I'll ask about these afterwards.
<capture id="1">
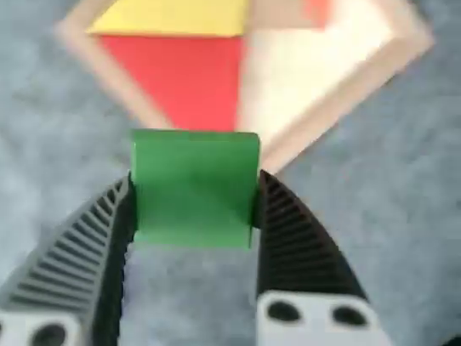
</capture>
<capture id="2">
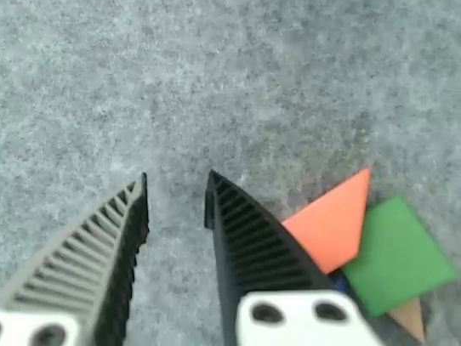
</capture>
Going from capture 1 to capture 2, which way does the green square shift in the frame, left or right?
right
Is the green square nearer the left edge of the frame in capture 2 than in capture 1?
no
